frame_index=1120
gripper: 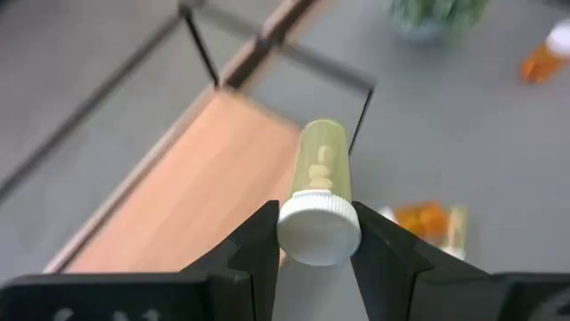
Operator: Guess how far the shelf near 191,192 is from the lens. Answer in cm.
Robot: 34 cm
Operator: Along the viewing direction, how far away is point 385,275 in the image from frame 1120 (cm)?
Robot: 7 cm
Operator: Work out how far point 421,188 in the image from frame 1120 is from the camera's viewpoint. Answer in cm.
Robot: 37 cm
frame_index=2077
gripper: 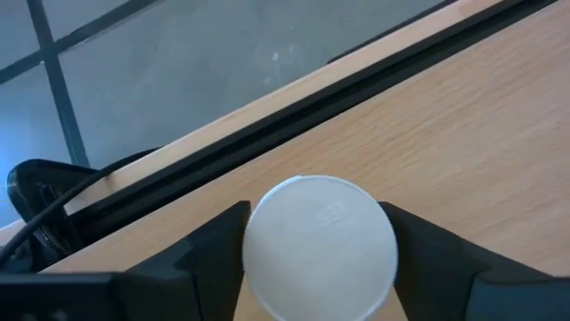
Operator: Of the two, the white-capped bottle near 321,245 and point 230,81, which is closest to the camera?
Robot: the white-capped bottle near 321,245
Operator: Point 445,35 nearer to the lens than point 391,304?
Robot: nope
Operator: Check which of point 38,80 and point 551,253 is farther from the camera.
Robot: point 38,80
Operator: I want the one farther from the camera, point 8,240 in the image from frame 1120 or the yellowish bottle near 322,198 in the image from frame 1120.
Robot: point 8,240 in the image from frame 1120
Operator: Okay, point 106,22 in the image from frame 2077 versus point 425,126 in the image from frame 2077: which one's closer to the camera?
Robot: point 425,126 in the image from frame 2077
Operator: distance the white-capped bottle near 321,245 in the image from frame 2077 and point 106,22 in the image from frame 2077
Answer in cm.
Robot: 160 cm
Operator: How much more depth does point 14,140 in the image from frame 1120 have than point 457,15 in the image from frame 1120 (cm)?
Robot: 105 cm
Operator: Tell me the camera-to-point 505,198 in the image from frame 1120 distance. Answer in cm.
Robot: 36 cm
